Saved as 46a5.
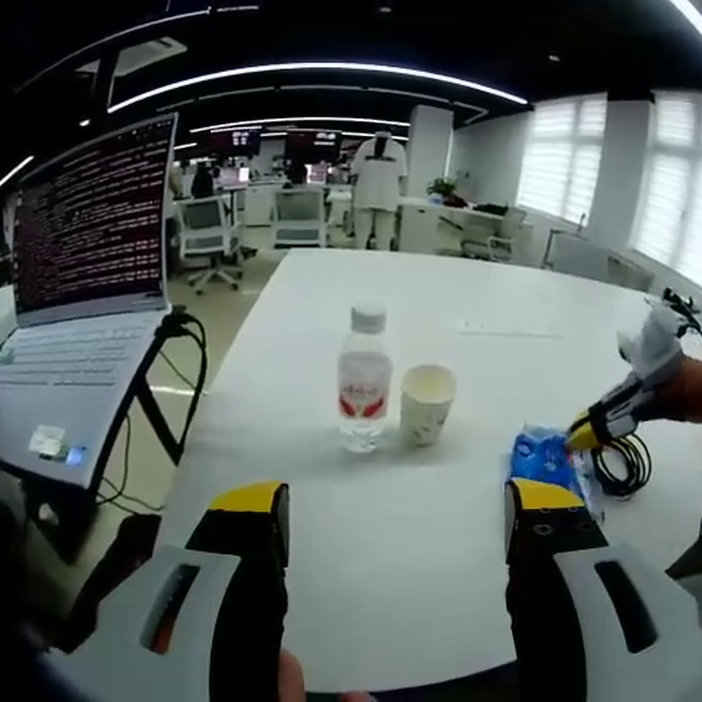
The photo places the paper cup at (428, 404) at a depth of 32.8 cm.
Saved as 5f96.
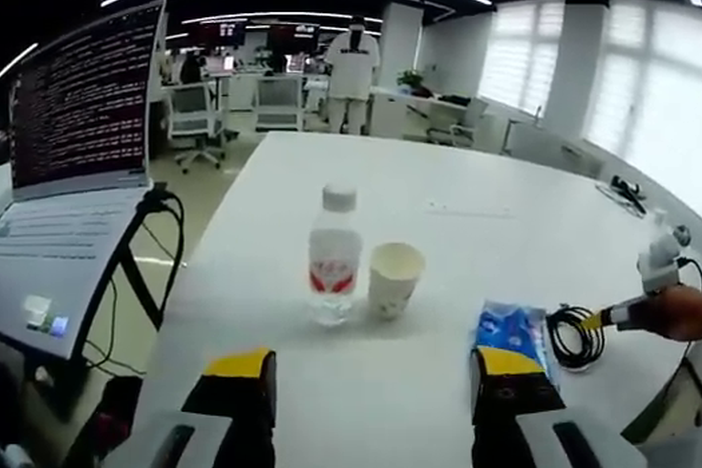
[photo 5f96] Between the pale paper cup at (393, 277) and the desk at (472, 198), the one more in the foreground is the pale paper cup.
